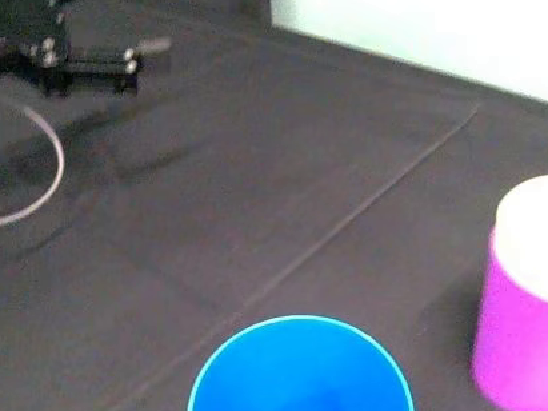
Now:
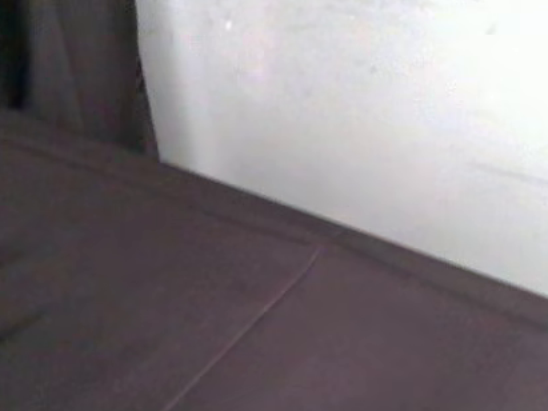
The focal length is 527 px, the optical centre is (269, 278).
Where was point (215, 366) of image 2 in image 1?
[387, 191]
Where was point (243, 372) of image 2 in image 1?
[417, 198]
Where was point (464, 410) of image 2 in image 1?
out of view
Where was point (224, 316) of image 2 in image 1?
[389, 154]
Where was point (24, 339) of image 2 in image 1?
[190, 163]
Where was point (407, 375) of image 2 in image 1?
out of view
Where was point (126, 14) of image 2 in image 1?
out of view
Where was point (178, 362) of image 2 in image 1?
[349, 186]
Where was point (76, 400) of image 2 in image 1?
[252, 211]
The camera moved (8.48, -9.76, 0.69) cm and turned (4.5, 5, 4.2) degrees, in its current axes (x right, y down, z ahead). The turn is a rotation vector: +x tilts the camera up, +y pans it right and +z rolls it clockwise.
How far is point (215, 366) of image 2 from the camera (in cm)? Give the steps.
Match in image 1: (387, 191)
Lens distortion: small
Corrected for the turn = (387, 191) rotated by (-4.5, -5, -4.2) degrees = (334, 228)
Shift in y = 228 - 366 = -138 px
Pixels from centre = 228 - 278 = -50 px
Depth = (focal length × move down - pixels from centre × move ahead) / shift = (527 × (-9.76) - (-50) × 0.69) / (-138) = (-5143.52 - (-34.5)) / (-138) = -5109.02 / (-138) = 37.0 cm
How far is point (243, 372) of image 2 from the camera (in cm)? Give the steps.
Match in image 1: (417, 198)
Lens distortion: small
Corrected for the turn = (417, 198) rotated by (-4.5, -5, -4.2) degrees = (363, 232)
Shift in y = 232 - 372 = -140 px
Pixels from centre = 232 - 278 = -46 px
Depth = (focal length × move down - pixels from centre × move ahead) / shift = (527 × (-9.76) - (-46) × 0.69) / (-140) = (-5143.52 - (-31.74)) / (-140) = -5111.78 / (-140) = 36.5 cm
